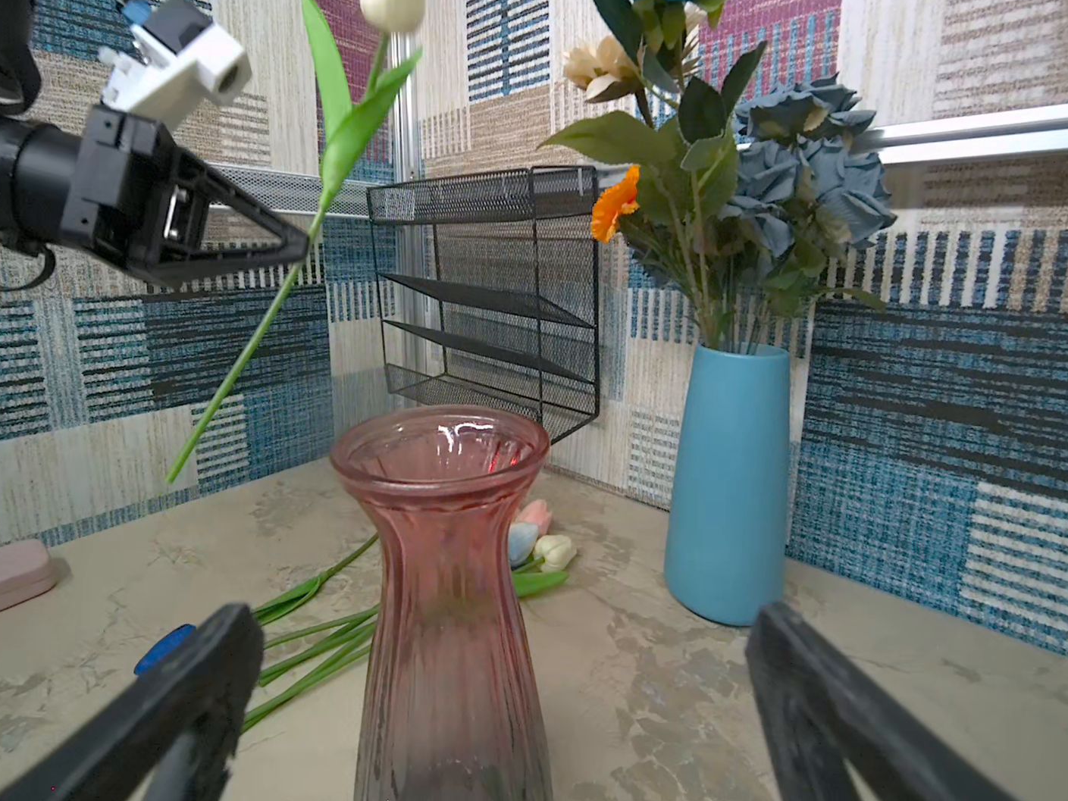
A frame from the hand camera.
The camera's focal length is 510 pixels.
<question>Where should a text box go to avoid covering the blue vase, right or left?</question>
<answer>Left</answer>
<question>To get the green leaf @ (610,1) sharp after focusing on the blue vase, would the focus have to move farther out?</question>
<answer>No</answer>
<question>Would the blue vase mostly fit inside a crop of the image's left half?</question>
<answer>No</answer>
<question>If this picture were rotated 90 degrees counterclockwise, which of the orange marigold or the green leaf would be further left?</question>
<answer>The green leaf</answer>
